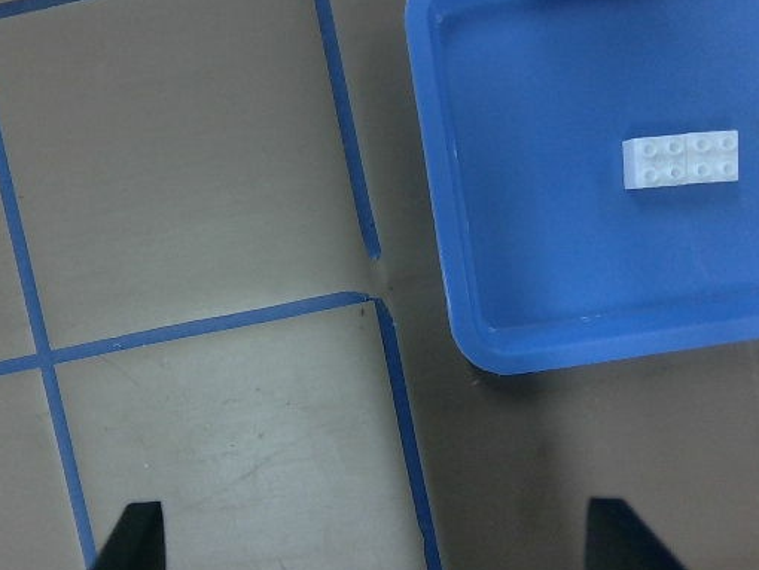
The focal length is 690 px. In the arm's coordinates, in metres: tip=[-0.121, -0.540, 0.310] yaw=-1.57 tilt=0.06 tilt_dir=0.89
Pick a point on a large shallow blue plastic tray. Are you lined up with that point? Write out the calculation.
Large shallow blue plastic tray: at (561, 48)
Going straight down, the gripper lands at: (367, 313)
Error right in the image ~ 0.129 m
Error up in the image ~ 0.177 m
Image right, in the arm's axes = (cos(yaw), sin(yaw)) = (cos(-1.57), sin(-1.57)) = (0.001, -1.000)
Image up, in the arm's axes = (-sin(yaw), cos(yaw)) = (1.000, 0.001)
Move = error right * image right + error up * image up = 0.129 * (0.001, -1.000) + 0.177 * (1.000, 0.001) = (0.177, -0.129) m
Target = tip + move = (-0.121, -0.540) + (0.177, -0.129) = (0.056, -0.669) m
Distance to move = sqrt(0.177**2 + (-0.129)**2) = 0.219 m
Lined up (within 0.02 m)? 0.219 >= 0.02, so no
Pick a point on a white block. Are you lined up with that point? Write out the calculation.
White block: at (683, 159)
Going straight down, the gripper lands at: (367, 313)
Error right in the image ~ 0.201 m
Error up in the image ~ 0.101 m
Image right, in the arm's axes = (cos(yaw), sin(yaw)) = (cos(-1.57), sin(-1.57)) = (0.001, -1.000)
Image up, in the arm's axes = (-sin(yaw), cos(yaw)) = (1.000, 0.001)
Move = error right * image right + error up * image up = 0.201 * (0.001, -1.000) + 0.101 * (1.000, 0.001) = (0.101, -0.201) m
Target = tip + move = (-0.121, -0.540) + (0.101, -0.201) = (-0.020, -0.741) m
Distance to move = sqrt(0.101**2 + (-0.201)**2) = 0.225 m
Lined up (within 0.02 m)? 0.225 >= 0.02, so no
